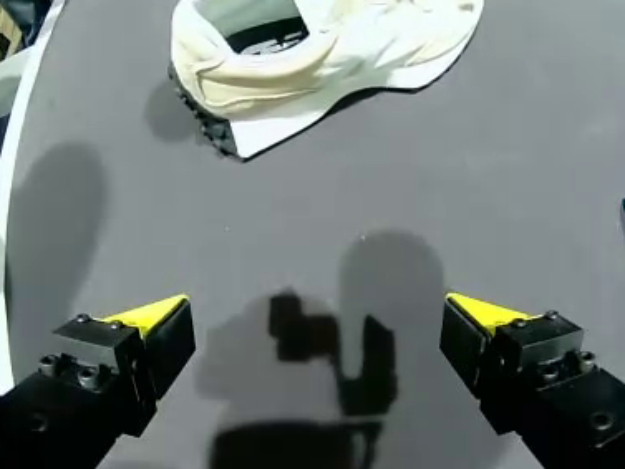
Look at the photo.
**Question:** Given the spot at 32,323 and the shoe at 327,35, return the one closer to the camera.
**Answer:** shoe at 327,35

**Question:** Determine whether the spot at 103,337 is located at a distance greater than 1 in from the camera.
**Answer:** yes

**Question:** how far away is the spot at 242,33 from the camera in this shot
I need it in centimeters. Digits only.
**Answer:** 27.4

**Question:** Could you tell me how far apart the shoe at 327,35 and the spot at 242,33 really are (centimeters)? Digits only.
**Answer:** 11.7

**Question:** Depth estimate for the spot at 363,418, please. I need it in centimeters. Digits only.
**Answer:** 22.4

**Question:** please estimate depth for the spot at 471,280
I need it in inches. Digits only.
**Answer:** 9.4

